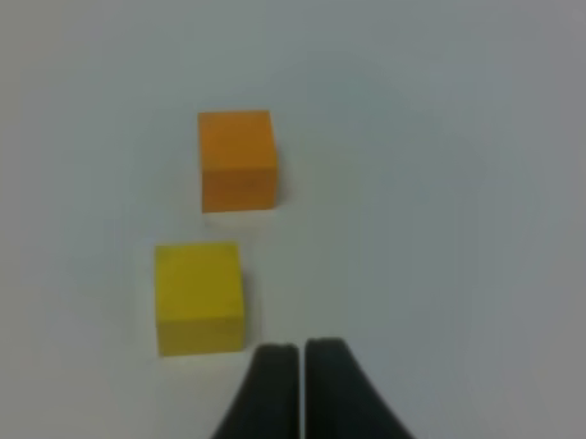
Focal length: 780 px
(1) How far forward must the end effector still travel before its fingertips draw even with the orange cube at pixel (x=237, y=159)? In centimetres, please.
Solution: 28.5 cm
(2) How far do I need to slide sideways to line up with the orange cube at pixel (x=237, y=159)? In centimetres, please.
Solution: Left: 1.0 cm
